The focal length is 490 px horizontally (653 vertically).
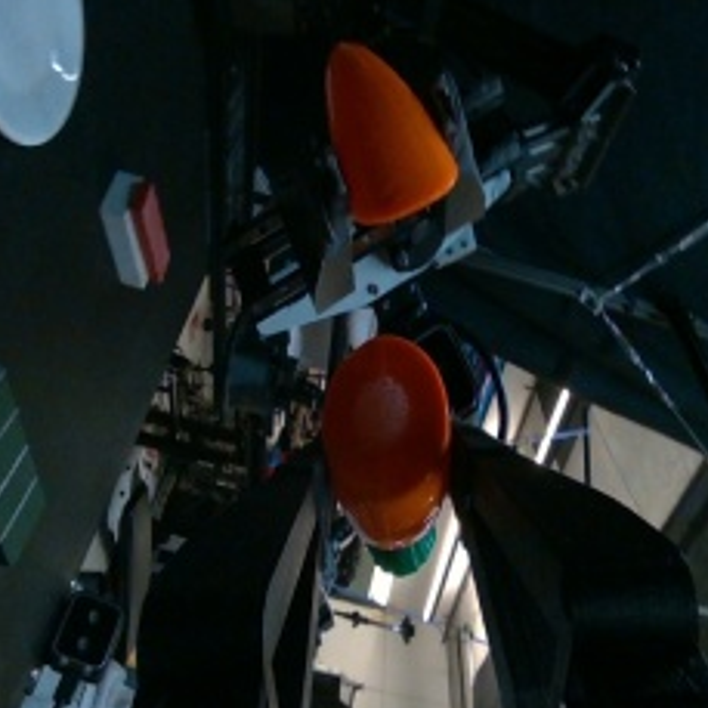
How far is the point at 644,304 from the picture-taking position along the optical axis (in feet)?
2.643

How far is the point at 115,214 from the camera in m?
0.377

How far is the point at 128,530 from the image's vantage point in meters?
0.781

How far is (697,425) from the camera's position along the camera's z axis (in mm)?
897

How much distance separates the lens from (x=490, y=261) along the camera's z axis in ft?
2.767

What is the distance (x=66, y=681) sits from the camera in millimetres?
392

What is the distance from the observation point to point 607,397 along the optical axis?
946 millimetres

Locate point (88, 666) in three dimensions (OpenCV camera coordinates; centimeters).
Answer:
(-21.6, 19.1, 39.2)

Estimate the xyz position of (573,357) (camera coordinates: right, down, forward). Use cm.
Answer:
(42.6, 0.5, 92.4)

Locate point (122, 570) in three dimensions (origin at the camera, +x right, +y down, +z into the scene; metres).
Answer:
(-0.379, 0.266, 0.793)

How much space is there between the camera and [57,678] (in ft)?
1.309

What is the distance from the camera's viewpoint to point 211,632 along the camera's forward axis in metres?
0.070
